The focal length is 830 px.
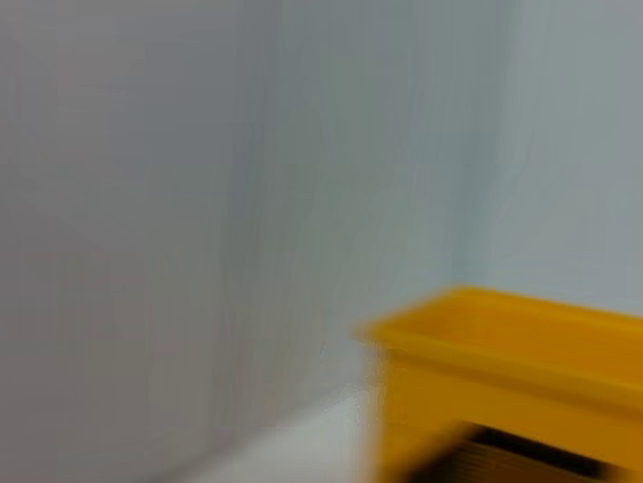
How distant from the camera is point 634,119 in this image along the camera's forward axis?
2.712ft

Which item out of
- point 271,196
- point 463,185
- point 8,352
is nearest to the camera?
point 8,352

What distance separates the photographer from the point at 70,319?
446 millimetres

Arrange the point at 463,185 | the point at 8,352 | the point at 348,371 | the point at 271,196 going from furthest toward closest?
the point at 463,185
the point at 348,371
the point at 271,196
the point at 8,352

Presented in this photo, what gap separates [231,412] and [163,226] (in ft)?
0.517

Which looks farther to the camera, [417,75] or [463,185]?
[463,185]

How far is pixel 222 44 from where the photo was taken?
0.495 m

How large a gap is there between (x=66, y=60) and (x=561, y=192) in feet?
1.966

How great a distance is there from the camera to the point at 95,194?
44.1cm

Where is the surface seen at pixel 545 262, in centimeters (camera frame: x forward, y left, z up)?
(89.7, -23.9, -2.2)

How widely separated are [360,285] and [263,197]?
0.524 feet

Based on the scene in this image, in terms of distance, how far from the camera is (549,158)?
876 mm

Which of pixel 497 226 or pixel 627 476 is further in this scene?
pixel 497 226

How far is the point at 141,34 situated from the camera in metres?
0.445

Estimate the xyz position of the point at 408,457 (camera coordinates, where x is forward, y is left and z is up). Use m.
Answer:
(0.522, -0.054, -0.135)

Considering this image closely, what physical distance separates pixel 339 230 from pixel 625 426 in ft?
0.879

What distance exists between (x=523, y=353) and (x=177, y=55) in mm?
320

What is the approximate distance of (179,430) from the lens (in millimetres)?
536

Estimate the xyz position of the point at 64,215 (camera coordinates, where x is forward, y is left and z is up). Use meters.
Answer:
(0.428, 0.132, 0.013)

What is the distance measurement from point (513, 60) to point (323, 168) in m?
0.346

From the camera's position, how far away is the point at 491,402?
482 mm

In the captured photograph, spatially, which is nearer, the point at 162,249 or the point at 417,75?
the point at 162,249

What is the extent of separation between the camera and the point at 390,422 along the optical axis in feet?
1.718
